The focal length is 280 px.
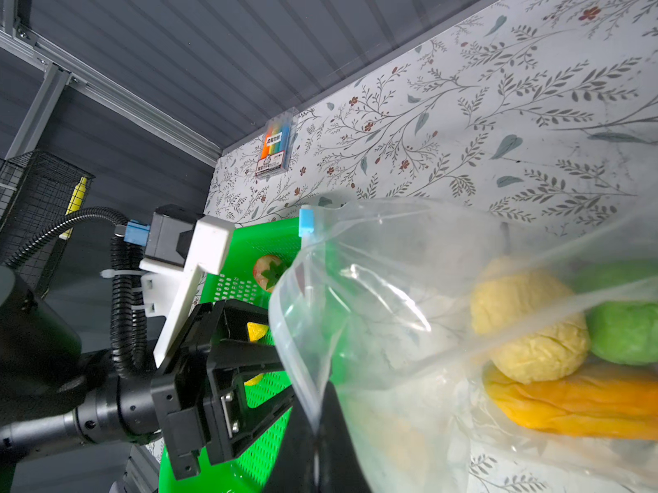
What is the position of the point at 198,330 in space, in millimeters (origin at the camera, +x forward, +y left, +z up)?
(191, 91, -55)

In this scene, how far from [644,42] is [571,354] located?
0.277m

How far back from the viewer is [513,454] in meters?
0.235

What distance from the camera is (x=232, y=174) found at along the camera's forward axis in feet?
2.367

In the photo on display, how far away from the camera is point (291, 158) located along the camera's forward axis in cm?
56.3

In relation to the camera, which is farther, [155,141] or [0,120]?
[155,141]

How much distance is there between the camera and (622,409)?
0.175 meters

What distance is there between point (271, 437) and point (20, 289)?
0.352m

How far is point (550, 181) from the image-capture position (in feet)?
0.891

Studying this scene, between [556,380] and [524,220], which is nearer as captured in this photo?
[556,380]

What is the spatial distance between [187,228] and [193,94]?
2.086 feet

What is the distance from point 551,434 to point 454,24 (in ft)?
1.554

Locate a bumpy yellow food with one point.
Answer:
[531, 323]

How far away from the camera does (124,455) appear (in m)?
0.654

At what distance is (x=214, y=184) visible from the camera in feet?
2.547

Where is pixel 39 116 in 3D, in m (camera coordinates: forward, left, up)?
(0.547, 0.604, 0.254)

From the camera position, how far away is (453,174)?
33.4cm
